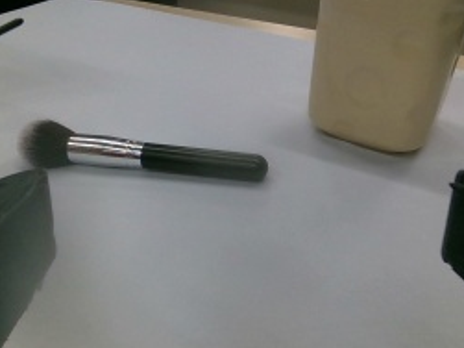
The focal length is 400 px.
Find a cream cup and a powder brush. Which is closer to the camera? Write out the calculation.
Cream cup: at (390, 49), depth ≈ 22.9 cm
Powder brush: at (143, 154), depth ≈ 25.5 cm
Comparison: 22.9 < 25.5
Answer: cream cup
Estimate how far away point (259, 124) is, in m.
0.31
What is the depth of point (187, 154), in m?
0.25
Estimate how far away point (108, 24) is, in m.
0.53
